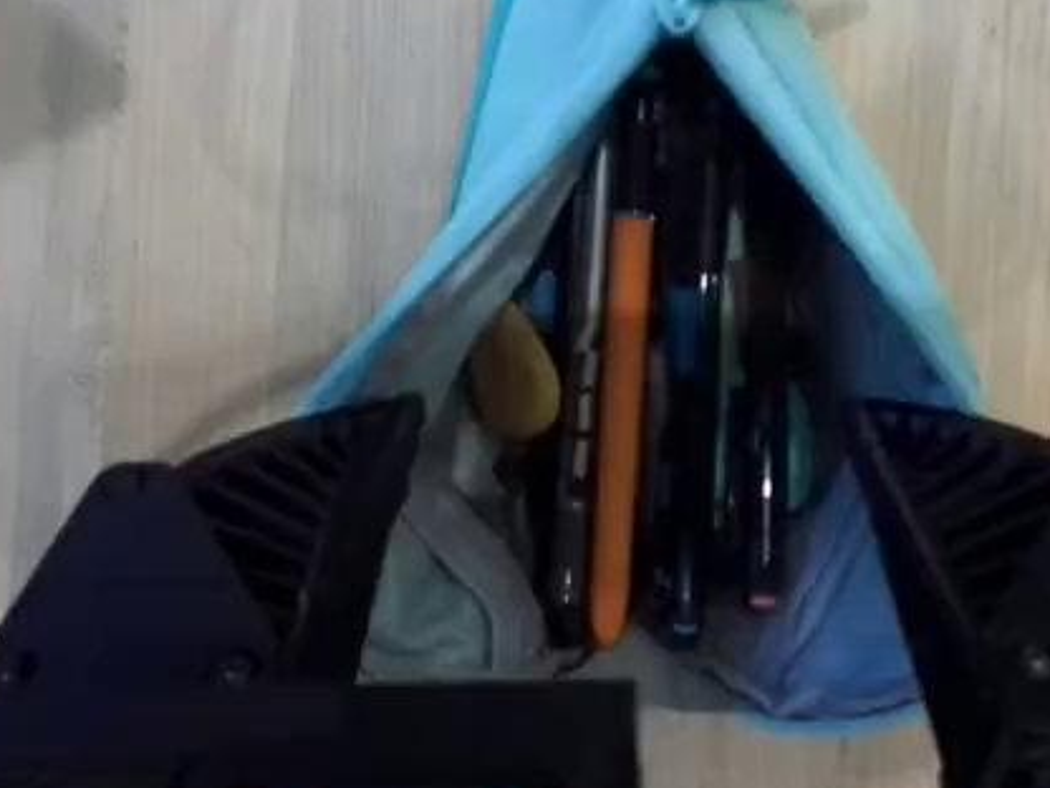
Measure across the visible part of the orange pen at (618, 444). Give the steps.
Real size ≈ 11.1 cm
Edge pixels: (606, 646), (632, 217)
Size in pixels = √((632 - 606)² + (646 - 217)²) = 430 px
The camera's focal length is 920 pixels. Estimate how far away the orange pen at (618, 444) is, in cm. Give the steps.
Depth = focal length × real size / size in pixels = 920 × 11.1 / 430 = 23.7 cm
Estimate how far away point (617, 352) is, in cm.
23.4
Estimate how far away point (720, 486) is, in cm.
23.9
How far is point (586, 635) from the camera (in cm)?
24.2
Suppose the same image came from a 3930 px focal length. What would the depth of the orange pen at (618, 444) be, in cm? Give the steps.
Depth = focal length × real size / size in pixels = 3930 × 11.1 / 430 = 101.4 cm
